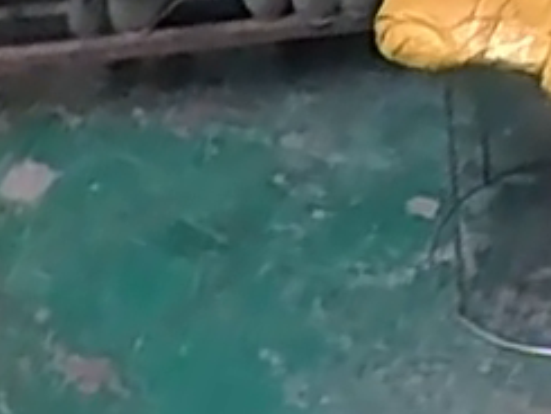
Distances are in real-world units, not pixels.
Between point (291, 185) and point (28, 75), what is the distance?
18.54 inches

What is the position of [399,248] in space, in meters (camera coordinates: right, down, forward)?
(0.163, 0.055, 1.841)

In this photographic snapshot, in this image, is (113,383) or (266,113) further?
(266,113)

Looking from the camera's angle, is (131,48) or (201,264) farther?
(131,48)

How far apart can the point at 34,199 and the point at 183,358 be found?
437mm

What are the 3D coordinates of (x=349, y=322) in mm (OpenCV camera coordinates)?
(93, 145, 1752)

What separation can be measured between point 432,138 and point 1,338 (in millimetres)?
648

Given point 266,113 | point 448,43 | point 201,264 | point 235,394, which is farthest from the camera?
point 266,113

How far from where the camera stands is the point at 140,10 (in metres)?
2.10

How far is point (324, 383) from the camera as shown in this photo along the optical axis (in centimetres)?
166.3

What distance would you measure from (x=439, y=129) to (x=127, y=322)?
533 millimetres

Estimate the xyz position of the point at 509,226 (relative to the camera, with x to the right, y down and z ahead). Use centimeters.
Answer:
(30.5, 2.6, 180.7)

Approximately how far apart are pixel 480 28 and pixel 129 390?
0.63 meters

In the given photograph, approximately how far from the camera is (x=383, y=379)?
1.66m

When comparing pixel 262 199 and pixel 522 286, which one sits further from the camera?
pixel 262 199

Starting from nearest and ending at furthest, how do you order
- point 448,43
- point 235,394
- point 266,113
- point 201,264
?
point 448,43 → point 235,394 → point 201,264 → point 266,113

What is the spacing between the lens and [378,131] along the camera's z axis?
2.01m

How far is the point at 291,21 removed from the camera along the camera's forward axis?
6.612ft

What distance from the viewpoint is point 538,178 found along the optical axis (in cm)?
184.9

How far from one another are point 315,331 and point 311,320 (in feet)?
0.07

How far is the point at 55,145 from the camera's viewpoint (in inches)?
82.63

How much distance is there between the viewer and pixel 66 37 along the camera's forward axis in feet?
7.05

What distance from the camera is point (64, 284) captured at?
1.89 metres
